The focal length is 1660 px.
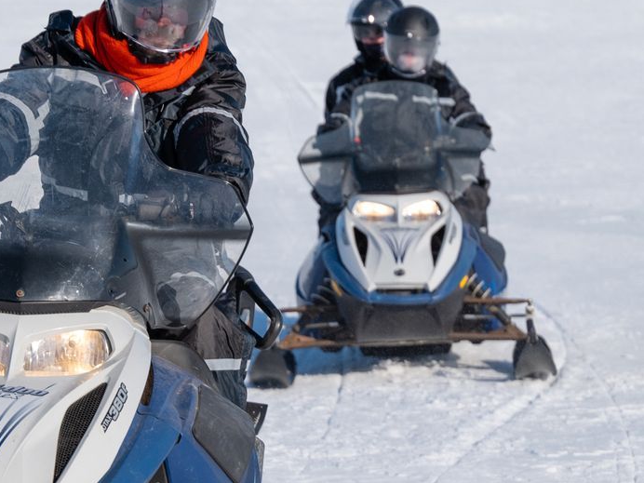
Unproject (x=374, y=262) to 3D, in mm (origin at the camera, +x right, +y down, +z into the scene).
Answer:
(269, 110, 8505)

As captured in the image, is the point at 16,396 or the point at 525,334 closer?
the point at 16,396

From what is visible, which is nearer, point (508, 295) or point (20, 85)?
point (20, 85)

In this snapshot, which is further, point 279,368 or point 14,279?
point 279,368

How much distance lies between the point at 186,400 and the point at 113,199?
1.91 feet

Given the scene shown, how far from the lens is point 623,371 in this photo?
859cm

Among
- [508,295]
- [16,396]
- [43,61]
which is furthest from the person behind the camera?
[508,295]

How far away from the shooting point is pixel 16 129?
4405 mm

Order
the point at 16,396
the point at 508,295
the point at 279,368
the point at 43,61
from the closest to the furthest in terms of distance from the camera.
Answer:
the point at 16,396 → the point at 43,61 → the point at 279,368 → the point at 508,295

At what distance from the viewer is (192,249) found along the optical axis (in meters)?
4.36

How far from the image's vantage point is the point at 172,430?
4268 mm

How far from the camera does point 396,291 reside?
27.8ft

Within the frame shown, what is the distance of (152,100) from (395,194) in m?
3.74

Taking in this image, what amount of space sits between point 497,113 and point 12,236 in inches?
613

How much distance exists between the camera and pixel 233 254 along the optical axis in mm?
4413

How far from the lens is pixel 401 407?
7928mm

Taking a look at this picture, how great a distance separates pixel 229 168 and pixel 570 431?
10.2ft

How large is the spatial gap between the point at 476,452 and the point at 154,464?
3.14 metres

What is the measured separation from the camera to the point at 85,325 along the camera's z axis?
4111mm

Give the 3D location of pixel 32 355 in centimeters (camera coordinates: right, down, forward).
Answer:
(-71, 28, 406)

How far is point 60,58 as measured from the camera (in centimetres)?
527

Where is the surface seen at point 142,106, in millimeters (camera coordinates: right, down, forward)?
(-491, -370, 4568)

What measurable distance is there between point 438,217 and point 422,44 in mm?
1422
